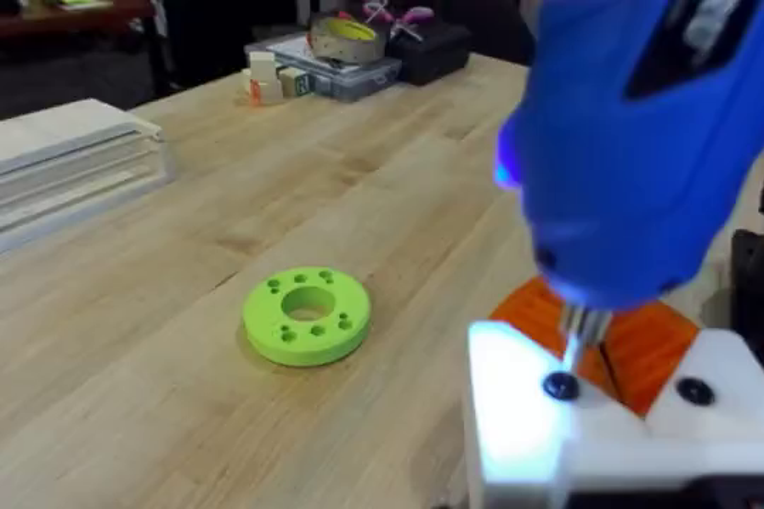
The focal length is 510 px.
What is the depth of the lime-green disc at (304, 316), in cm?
35.0
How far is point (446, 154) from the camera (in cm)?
62.7
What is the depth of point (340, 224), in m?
0.49
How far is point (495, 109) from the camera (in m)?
0.77
